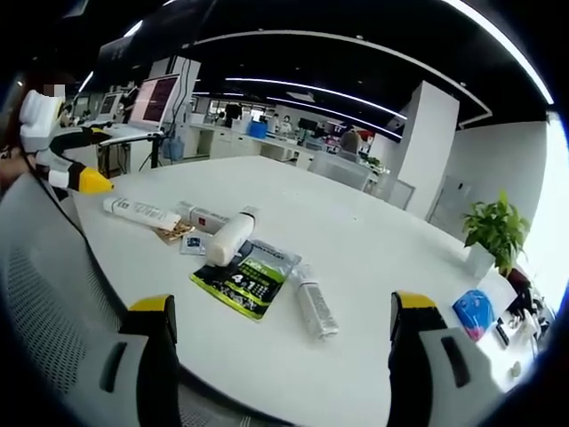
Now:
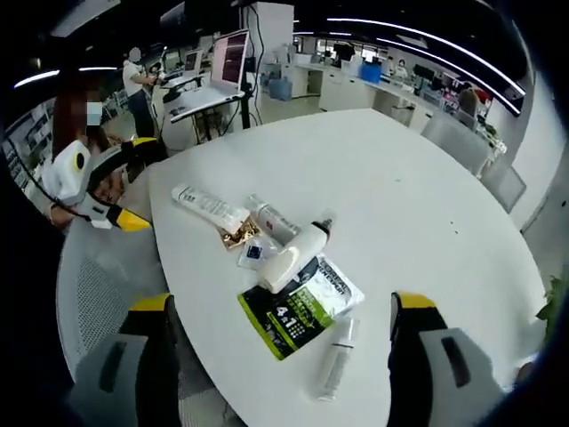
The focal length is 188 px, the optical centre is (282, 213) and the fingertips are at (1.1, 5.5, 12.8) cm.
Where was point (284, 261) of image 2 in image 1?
[227, 237]
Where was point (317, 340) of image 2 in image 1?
[282, 293]
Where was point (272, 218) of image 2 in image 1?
[203, 215]
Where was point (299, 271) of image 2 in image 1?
[238, 249]
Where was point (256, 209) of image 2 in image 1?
[186, 212]
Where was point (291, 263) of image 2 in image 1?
[232, 240]
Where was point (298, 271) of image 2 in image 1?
[237, 249]
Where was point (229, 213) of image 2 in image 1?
[164, 215]
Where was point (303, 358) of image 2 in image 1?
[280, 312]
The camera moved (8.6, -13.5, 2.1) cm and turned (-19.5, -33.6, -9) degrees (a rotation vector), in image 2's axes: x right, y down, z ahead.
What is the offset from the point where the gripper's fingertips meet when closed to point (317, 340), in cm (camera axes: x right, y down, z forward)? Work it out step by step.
Match in image 1: (282, 293)
Lens distortion: too large to triangulate
Depth by eye ≈ 21.4 cm
Right of the camera ≈ 4.9 cm
Down from the camera ≈ 17.6 cm
From the fingertips = (right, down, depth) - fingertips = (4.9, 17.6, 21.4) - (1.1, 5.5, 12.8) = (3.8, 12.1, 8.6) cm
Between the fingers? no
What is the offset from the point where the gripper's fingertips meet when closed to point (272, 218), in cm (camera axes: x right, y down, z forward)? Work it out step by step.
Match in image 1: (203, 215)
Lens distortion: small
Without the rotation = (203, 215) rotated by (19.5, 33.6, 9) degrees = (323, 145)
Shift in y = 145 - 218 = -73 px
Pixels from centre = 145 - 213 = -68 px
Depth = (focal length × move down - pixels from centre × move ahead) / shift = (188 × (-13.5) - (-68) × 2.1) / (-73) = (-2538 - (-142.8)) / (-73) = -2395.2 / (-73) = 32.8 cm
Right of the camera = (x - centre x) × depth / focal length = (272 - 282) × 32.8 / 188 = -1.7 cm
Down from the camera = (y - centre y) × depth / focal length = (218 - 213) × 32.8 / 188 = 0.9 cm
From the fingertips = (right, down, depth) - fingertips = (-1.7, 0.9, 32.8) - (1.1, 5.5, 12.8) = (-2.8, -4.6, 20.0) cm
Between the fingers? no
